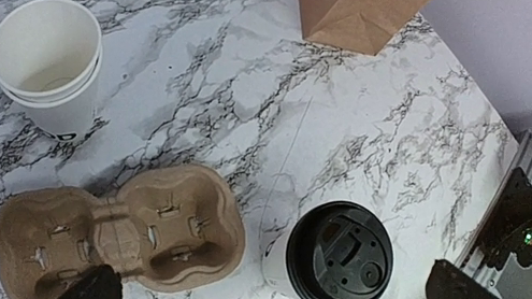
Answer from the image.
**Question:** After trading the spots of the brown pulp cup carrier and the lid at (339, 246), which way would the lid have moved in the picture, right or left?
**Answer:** left

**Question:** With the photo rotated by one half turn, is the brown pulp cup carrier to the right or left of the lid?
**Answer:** right

